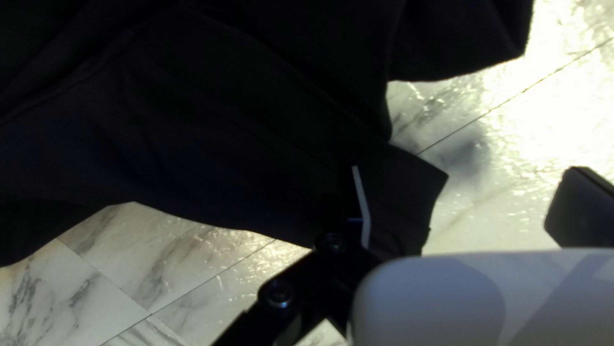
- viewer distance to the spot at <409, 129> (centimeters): 17
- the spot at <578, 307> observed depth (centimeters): 7
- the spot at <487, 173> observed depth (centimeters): 18
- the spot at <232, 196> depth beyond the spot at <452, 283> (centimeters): 9
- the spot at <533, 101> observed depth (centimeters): 16
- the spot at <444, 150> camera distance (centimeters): 17
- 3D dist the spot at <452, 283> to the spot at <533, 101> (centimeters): 13
